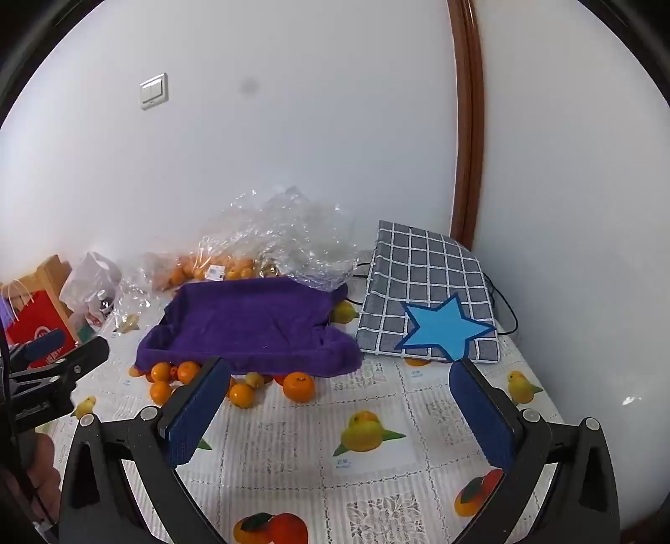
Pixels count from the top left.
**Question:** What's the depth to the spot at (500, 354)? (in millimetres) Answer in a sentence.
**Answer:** The estimated depth of the spot at (500, 354) from the camera is 364 mm.

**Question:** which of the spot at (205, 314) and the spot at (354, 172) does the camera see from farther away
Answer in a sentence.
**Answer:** For the spot at (205, 314) versus the spot at (354, 172), the deeper object is the spot at (354, 172).

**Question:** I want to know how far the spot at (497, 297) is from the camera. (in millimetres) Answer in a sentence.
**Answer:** The z-distance from the camera to the spot at (497, 297) is 539 mm.

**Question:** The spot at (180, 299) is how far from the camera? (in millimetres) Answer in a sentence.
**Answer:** The spot at (180, 299) appears at a camera distance of 474 mm.

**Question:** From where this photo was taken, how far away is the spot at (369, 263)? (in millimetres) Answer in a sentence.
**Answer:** From where the picture was taken, the spot at (369, 263) is about 595 mm away.

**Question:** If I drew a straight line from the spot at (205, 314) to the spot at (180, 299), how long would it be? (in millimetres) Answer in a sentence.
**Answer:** Measured point to point, the spot at (205, 314) and the spot at (180, 299) are 72 mm apart.

